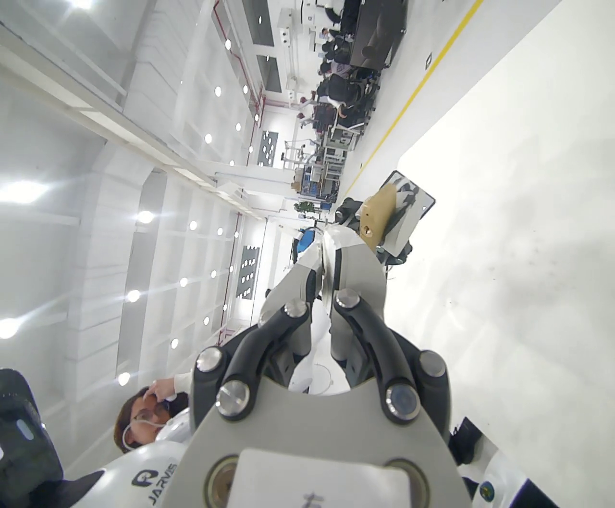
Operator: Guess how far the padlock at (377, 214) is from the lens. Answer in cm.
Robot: ~16.9 centimetres
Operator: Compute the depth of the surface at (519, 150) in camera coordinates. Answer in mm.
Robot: ~316 millimetres
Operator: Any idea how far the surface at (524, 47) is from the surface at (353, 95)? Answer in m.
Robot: ~4.667 metres
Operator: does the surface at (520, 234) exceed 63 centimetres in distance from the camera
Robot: no
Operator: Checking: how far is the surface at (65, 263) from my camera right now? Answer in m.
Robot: ~2.710 metres
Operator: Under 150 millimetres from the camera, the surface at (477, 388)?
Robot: no
